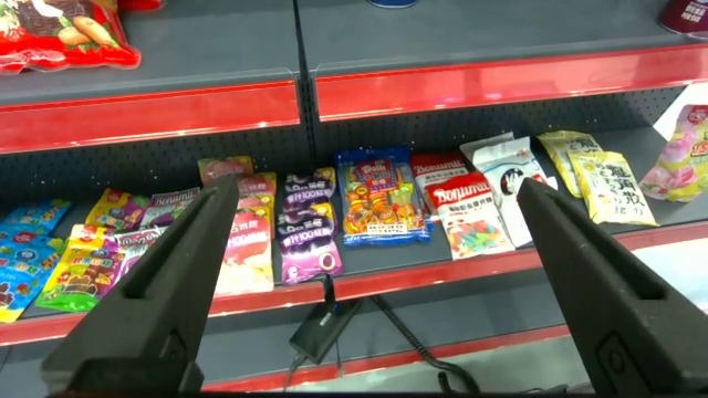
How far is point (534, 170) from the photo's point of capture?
73.6 centimetres

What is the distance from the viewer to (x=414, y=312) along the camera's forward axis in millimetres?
1011

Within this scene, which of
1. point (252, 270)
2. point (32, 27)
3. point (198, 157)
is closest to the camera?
point (32, 27)

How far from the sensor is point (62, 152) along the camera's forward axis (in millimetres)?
711

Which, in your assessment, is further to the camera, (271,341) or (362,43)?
(271,341)

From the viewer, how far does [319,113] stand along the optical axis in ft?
1.11

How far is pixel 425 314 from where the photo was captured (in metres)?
1.01

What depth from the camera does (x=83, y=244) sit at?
700 millimetres

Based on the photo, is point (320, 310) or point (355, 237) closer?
point (355, 237)

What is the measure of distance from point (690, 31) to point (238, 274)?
0.68 meters

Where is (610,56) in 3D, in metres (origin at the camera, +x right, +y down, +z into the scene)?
(0.252, -0.150, 0.348)

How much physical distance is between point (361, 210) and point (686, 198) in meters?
0.68

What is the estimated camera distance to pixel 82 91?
1.042ft

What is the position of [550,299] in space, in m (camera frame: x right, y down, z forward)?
(0.567, 0.257, 1.028)

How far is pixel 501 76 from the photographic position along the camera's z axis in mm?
344

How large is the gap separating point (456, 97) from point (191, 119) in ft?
0.82

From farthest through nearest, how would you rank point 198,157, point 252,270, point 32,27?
point 198,157 > point 252,270 > point 32,27

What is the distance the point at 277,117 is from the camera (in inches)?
13.31

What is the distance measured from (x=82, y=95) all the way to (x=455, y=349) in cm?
96.1

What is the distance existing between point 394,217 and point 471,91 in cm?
36.3

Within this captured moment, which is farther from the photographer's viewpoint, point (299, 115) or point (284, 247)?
point (284, 247)

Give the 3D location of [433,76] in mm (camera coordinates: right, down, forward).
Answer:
(75, -124, 335)

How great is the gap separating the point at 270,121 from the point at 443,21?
219mm
